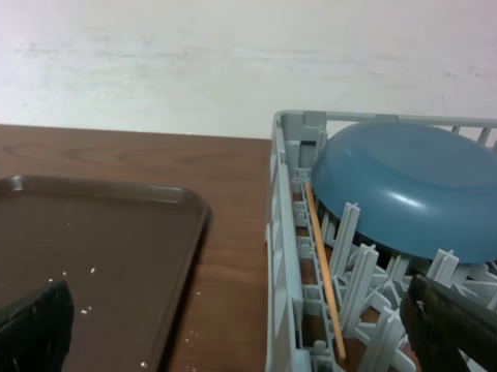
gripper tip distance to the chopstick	23.9 centimetres
